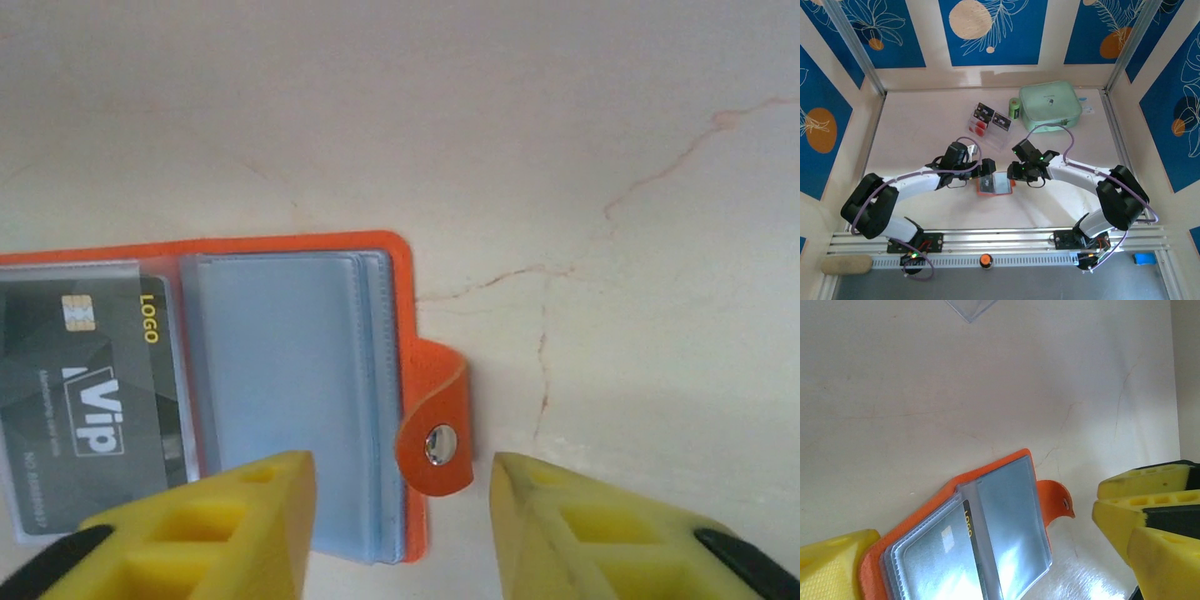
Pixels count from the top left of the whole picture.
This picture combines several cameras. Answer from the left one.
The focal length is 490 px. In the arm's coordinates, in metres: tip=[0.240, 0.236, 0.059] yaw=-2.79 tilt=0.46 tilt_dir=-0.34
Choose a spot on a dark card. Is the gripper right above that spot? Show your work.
Dark card: at (88, 400)
Going straight down, the gripper lands at: (447, 415)
Gap right in the image ≈ -0.118 m
Gap up in the image ≈ -0.010 m, ignoring height (the point only appears above the landing spot because of the viewpoint)
Image right, in the arm's axes = (cos(yaw), sin(yaw)) = (cos(-2.79), sin(-2.79)) = (-0.939, -0.344)
Image up, in the arm's axes = (-sin(yaw), cos(yaw)) = (0.344, -0.939)
Move = gap right * image right + gap up * image up = -0.118 * (-0.939, -0.344) + (-0.010) * (0.344, -0.939) = (0.107, 0.050) m
New position = tip + move = (0.240, 0.236) + (0.107, 0.050) = (0.347, 0.286) m
Length of the move = sqrt(0.107^2 + 0.050^2) = 0.118 m
Lined up (within 0.02 m)? 0.118 >= 0.02, so no
